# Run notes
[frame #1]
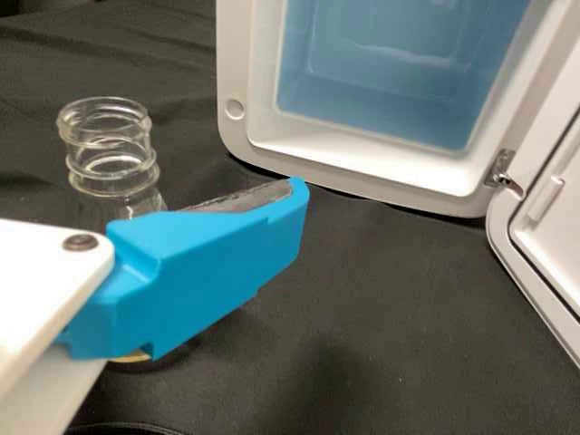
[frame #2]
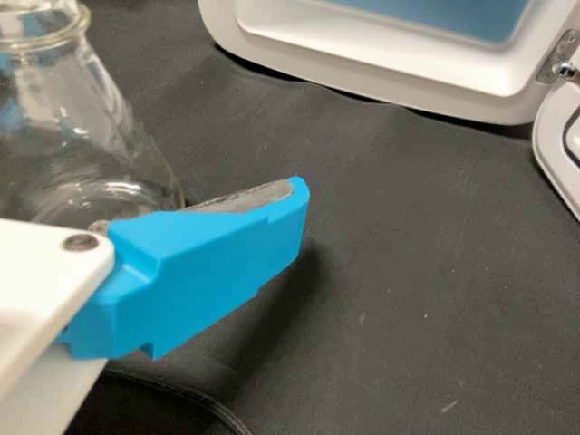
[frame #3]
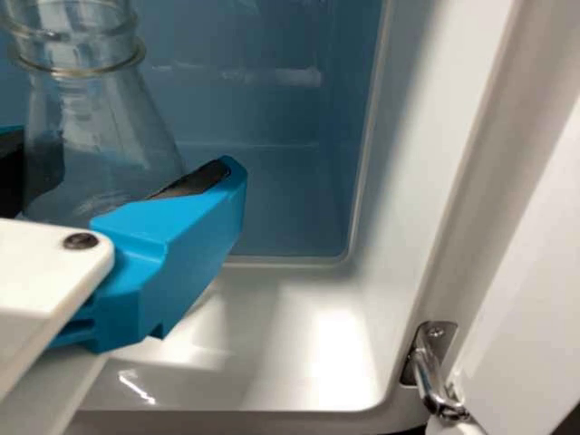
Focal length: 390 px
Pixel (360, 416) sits 15.2 cm from the camera.
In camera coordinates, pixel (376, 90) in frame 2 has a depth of 30.0 cm.
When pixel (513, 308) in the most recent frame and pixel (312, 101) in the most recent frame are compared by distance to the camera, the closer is pixel (513, 308) in the most recent frame.
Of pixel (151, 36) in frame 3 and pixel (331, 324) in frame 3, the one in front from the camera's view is pixel (331, 324) in frame 3.
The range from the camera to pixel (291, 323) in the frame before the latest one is 18.0 cm.
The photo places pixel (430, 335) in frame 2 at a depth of 18.4 cm.
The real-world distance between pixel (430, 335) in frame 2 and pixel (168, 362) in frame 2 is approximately 11.7 cm.
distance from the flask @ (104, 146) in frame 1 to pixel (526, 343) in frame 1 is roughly 28.1 cm
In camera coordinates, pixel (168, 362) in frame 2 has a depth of 16.3 cm.
